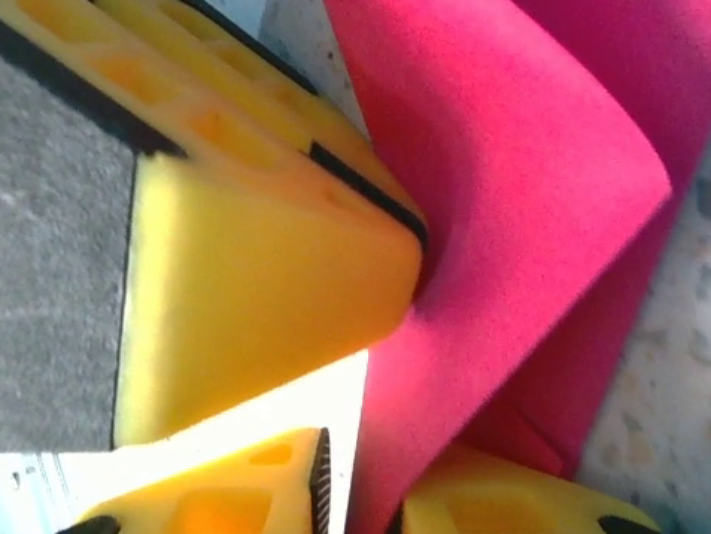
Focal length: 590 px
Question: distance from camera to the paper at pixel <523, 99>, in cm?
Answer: 6.8 cm

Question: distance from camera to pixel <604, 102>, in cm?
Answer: 6.2 cm

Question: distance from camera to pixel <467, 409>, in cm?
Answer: 7.2 cm

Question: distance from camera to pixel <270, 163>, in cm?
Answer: 6.6 cm

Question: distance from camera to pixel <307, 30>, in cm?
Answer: 10.7 cm

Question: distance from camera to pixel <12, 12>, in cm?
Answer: 5.5 cm

